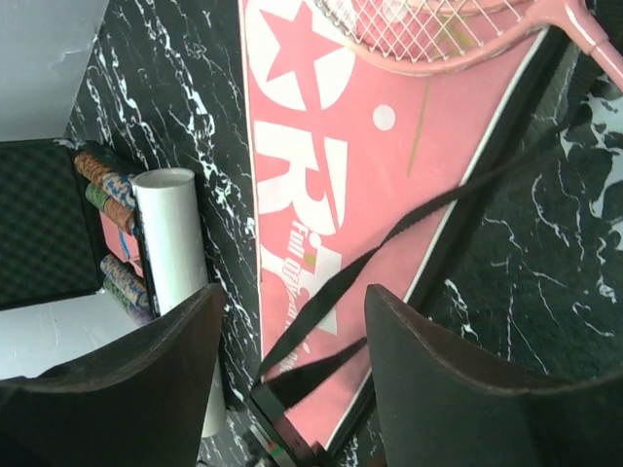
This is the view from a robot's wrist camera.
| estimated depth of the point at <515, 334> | 262 mm |
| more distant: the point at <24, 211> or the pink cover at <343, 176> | the point at <24, 211> |
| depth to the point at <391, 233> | 285 mm |
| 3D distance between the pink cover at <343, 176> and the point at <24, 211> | 618 mm |
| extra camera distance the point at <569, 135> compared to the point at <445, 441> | 138 mm |
